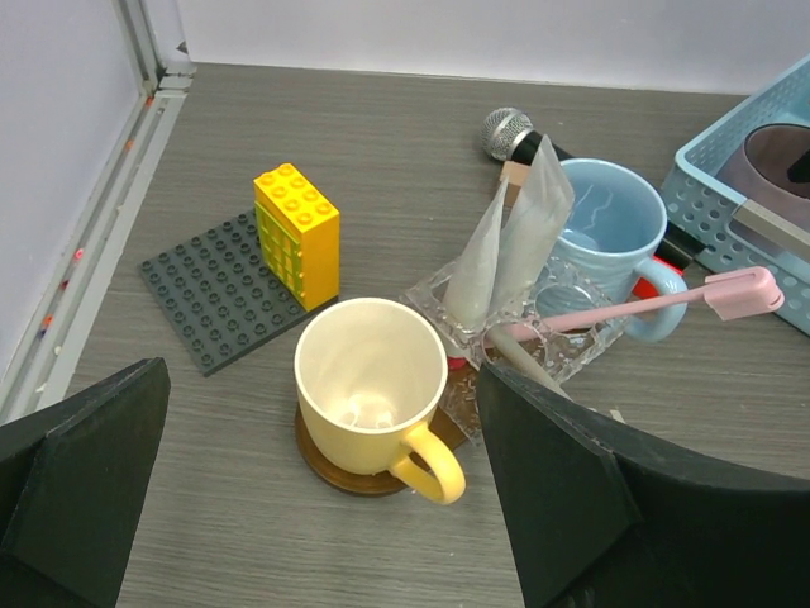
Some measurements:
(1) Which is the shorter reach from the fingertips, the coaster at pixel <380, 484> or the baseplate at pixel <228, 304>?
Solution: The coaster
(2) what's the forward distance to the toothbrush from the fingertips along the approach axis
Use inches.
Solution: Approx. 3.5 in
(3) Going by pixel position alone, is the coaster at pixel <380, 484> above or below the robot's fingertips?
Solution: Below
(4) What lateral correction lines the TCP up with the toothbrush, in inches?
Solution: 7.8 in to the right
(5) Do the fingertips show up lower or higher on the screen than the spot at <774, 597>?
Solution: Higher
